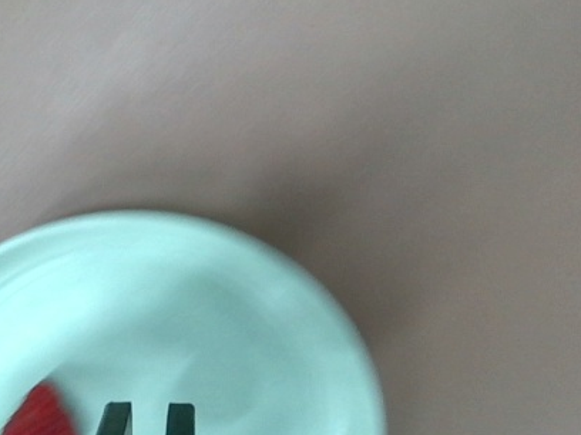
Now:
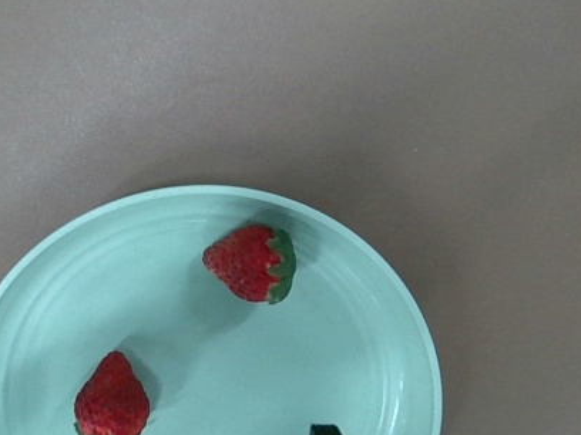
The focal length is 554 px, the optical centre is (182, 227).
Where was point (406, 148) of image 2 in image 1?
[352, 172]
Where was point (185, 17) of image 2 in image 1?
[117, 32]
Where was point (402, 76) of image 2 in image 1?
[347, 96]
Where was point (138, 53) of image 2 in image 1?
[67, 69]
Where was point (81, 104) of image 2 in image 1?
[7, 123]
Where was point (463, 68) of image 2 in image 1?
[412, 89]
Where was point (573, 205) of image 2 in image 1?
[526, 232]
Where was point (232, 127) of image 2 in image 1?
[168, 148]
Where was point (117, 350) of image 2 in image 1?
[45, 381]
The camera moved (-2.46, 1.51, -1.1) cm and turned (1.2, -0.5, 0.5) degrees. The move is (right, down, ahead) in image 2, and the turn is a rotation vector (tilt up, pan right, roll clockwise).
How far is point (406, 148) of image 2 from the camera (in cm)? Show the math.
Match in image 1: (352, 172)
Lens distortion: small
Without the rotation = (352, 172) rotated by (-1.2, 0.5, -0.5) degrees = (357, 182)
Shift in x = 357 - 406 = -49 px
Pixels from centre = 357 - 182 = 175 px
Depth = (focal length * move right - pixels from centre * move ahead) / shift = (554 * (-2.46) - 175 * (-1.1)) / (-49) = (-1362.84 - (-192.5)) / (-49) = -1170.34 / (-49) = 23.9 cm
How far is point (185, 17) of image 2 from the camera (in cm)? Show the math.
Match in image 1: (117, 32)
Lens distortion: small
Without the rotation = (117, 32) rotated by (-1.2, 0.5, -0.5) degrees = (121, 46)
Shift in x = 121 - 185 = -64 px
Pixels from centre = 121 - 182 = -61 px
Depth = (focal length * move right - pixels from centre * move ahead) / shift = (554 * (-2.46) - (-61) * (-1.1)) / (-64) = (-1362.84 - 67.1) / (-64) = -1429.94 / (-64) = 22.3 cm
